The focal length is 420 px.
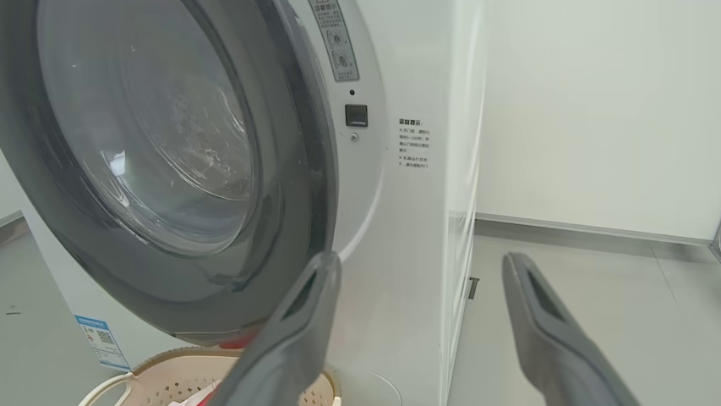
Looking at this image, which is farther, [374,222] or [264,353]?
[374,222]

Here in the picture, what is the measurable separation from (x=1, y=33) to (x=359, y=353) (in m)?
0.510

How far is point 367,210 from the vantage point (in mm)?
436

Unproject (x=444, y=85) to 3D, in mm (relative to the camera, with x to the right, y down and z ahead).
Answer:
(69, -97, 345)

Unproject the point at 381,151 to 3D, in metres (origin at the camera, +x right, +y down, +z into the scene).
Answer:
(0.020, -0.048, 0.393)

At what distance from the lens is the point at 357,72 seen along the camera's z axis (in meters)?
0.380

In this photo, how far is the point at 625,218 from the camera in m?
0.925

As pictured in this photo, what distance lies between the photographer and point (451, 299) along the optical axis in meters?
0.496

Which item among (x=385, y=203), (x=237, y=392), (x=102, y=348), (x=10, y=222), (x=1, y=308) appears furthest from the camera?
(x=10, y=222)

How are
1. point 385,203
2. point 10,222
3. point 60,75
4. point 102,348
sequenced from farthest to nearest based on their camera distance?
point 10,222
point 102,348
point 60,75
point 385,203

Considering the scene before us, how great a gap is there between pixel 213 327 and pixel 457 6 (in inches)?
15.72

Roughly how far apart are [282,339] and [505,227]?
112.6 cm

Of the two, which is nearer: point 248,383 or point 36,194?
point 248,383

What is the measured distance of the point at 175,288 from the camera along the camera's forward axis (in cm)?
48.7

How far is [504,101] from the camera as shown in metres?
0.904

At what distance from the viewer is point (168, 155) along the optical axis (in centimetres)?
54.0

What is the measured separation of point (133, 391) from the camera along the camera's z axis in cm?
53.1

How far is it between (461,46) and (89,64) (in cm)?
40.8

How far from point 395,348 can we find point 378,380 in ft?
0.214

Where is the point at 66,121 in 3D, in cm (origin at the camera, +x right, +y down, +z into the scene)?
(-33.6, -9.3, 50.9)

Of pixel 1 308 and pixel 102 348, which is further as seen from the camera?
pixel 1 308

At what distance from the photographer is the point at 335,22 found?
367 millimetres

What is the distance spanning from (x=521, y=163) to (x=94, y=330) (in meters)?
0.888
